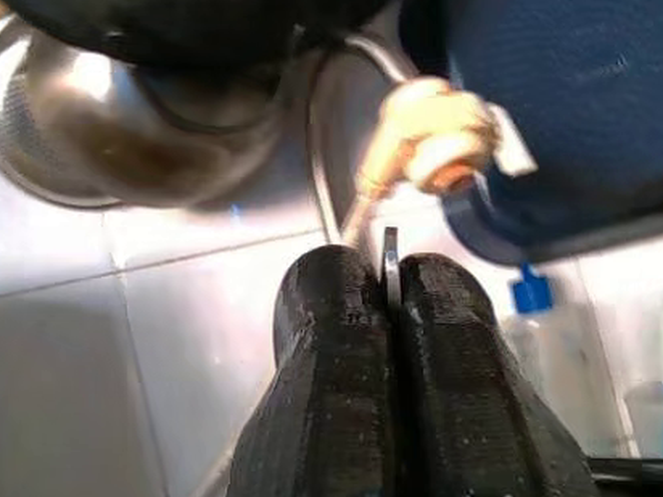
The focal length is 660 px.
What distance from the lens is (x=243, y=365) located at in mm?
505

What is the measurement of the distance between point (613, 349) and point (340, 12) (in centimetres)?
39.7

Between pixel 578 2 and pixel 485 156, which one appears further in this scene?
pixel 578 2

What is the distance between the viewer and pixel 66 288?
0.484 meters

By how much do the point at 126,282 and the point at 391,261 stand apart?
1.420 feet

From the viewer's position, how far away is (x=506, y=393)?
0.066m

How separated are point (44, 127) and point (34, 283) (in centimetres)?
12.9

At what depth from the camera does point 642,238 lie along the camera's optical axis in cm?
57.8

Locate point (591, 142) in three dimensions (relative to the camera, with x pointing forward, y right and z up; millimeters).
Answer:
(518, 211, 86)

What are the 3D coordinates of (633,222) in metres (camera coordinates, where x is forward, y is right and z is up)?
(0.536, 0.254, 0.022)

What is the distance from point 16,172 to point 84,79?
114 mm

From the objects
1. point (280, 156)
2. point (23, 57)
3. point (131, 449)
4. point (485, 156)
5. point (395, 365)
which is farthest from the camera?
point (280, 156)

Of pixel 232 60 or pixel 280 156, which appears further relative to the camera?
pixel 280 156

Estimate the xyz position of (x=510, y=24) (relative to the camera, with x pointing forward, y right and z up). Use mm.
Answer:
(515, 145, 180)

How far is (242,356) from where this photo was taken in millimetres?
506

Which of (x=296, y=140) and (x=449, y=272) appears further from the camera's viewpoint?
(x=296, y=140)

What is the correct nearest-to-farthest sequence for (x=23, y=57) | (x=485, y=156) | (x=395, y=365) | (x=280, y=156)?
(x=395, y=365) → (x=485, y=156) → (x=23, y=57) → (x=280, y=156)

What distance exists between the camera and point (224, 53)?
369 mm

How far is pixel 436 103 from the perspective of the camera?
34.1 cm

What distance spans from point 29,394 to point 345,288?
44.9cm

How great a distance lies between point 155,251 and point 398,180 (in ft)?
0.739

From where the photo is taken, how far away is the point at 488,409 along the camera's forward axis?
0.064 m

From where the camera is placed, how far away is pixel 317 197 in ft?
1.699
